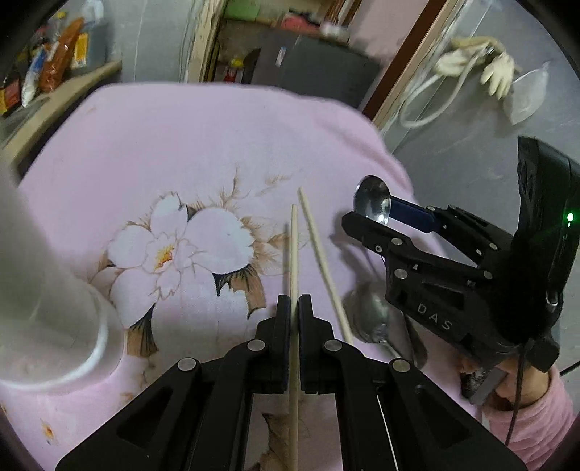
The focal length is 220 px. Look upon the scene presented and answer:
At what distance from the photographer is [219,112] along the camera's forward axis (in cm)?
22.1

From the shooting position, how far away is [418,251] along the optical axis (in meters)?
0.113

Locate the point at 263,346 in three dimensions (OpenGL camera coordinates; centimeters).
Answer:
(-1.0, -3.8, -7.6)

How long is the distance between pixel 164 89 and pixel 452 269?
379 mm

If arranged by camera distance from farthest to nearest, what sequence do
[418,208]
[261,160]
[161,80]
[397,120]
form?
1. [397,120]
2. [161,80]
3. [261,160]
4. [418,208]

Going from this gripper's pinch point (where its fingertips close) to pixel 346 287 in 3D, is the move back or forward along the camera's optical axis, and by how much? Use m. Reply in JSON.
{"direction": "forward", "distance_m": 0.026}

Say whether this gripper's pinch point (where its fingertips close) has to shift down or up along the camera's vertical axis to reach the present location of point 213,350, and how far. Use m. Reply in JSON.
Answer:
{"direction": "down", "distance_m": 0.021}

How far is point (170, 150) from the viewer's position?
16.7 centimetres

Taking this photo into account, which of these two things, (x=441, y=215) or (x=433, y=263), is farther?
(x=441, y=215)

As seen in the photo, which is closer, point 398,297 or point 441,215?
point 398,297

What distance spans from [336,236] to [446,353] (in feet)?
0.494

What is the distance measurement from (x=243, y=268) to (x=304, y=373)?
0.081 m

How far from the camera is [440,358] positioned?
14.2cm

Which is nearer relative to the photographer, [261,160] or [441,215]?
[441,215]

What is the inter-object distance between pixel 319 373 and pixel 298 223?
0.404 feet

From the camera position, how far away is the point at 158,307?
103mm

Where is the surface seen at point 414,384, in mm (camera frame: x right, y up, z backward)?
(39, -45, -52)

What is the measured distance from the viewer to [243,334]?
0.113m

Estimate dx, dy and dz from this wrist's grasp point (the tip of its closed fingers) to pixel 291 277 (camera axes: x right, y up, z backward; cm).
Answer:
(0.1, 1.4, -0.9)

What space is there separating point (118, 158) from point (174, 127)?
0.069 meters

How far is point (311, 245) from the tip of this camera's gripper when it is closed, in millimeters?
52

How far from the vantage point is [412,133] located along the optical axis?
29.14 inches

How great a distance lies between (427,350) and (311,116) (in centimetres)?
31.0

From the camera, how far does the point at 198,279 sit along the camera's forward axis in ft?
0.395

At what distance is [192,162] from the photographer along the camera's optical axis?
167 mm

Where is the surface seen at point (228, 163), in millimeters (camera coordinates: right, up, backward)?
(-55, 71, -181)

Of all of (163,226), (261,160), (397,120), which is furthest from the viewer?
(397,120)
